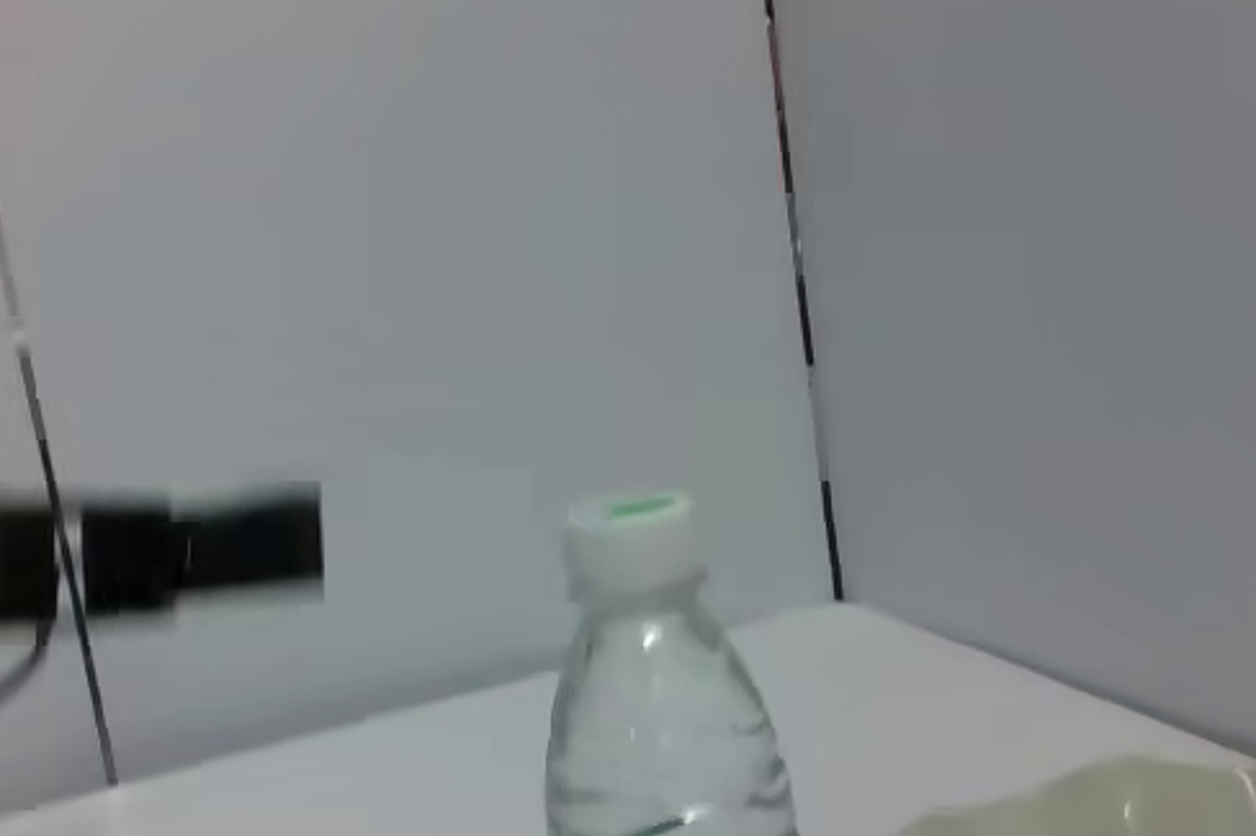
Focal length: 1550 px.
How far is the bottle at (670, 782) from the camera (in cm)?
36.7
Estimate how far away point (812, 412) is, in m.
0.852
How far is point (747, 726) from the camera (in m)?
0.364
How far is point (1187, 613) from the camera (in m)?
0.620
